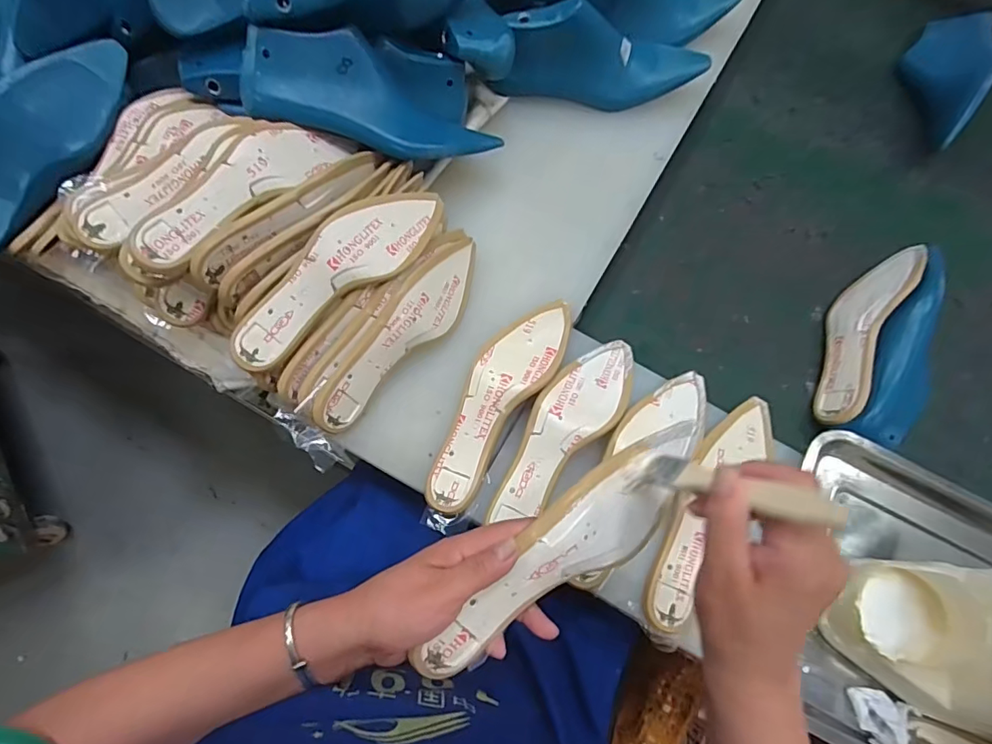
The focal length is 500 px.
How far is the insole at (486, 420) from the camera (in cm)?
52.4
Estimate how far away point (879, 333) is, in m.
0.559
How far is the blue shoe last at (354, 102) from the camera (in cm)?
52.6
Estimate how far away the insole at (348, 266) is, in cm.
49.2
